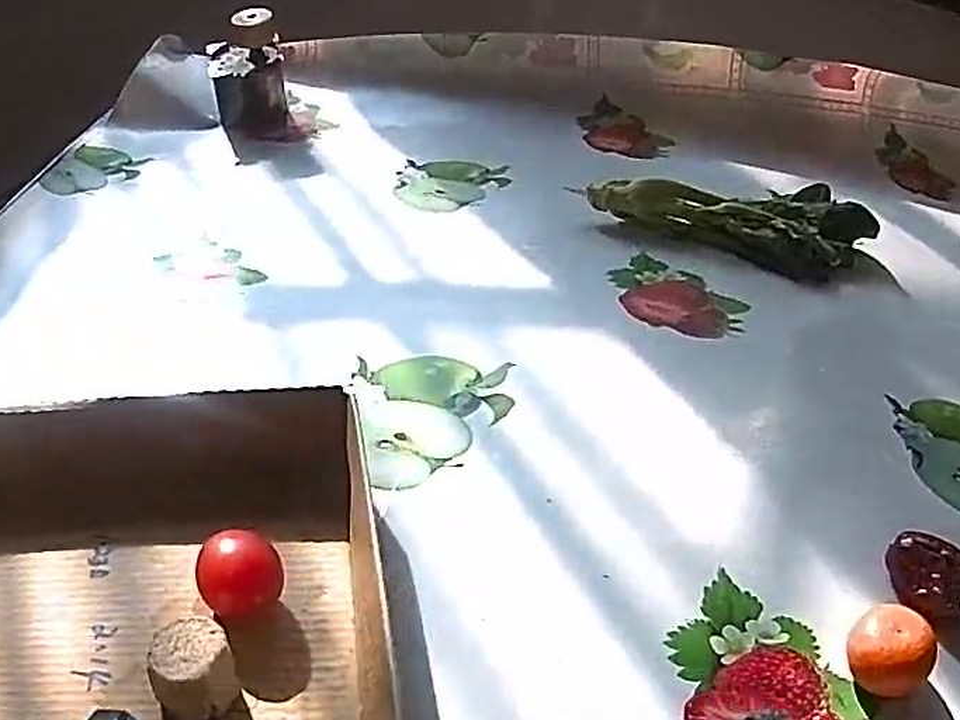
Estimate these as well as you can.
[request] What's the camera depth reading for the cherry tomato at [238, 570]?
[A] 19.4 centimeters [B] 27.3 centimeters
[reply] B
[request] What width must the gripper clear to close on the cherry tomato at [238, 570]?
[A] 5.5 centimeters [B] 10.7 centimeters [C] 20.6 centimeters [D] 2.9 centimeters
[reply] D
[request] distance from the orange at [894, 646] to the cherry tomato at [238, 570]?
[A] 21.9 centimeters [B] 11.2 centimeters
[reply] A
